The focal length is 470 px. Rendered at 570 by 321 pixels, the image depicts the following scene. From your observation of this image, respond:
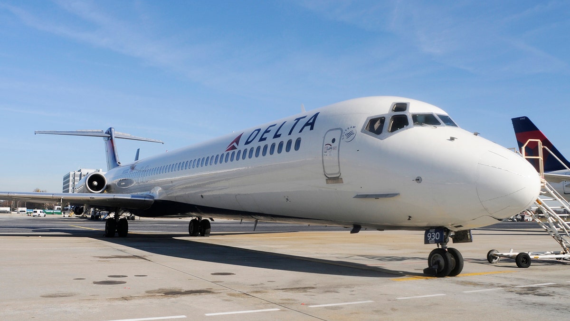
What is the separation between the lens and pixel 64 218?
65.0 meters

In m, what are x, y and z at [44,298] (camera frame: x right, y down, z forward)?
(-3.00, 1.73, 5.91)

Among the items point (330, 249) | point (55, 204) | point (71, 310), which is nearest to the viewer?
point (71, 310)

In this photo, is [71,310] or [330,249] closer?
[71,310]

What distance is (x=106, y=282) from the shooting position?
7309mm

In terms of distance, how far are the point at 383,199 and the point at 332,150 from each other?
1.55 metres

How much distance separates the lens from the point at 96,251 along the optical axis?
12.8 m

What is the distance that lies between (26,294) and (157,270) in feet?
9.18

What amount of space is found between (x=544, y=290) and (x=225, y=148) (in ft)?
30.5

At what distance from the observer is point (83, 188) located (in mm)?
24328

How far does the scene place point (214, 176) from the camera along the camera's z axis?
1388cm

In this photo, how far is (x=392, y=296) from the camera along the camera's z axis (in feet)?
21.0

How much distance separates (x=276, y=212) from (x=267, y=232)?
14.4m

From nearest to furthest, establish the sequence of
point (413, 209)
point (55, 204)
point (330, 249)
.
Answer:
point (413, 209) < point (330, 249) < point (55, 204)

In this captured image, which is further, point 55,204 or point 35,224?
point 35,224

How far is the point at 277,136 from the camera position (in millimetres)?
11398

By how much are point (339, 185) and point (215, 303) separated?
3.96m

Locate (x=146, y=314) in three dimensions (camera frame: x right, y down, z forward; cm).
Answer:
(-148, 165, 506)

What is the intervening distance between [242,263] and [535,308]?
6.01m

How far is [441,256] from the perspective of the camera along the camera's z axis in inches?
326

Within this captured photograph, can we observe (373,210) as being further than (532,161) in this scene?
No

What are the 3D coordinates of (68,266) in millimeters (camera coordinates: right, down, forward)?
(-4235, 2073, 9258)

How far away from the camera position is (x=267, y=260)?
1098 centimetres
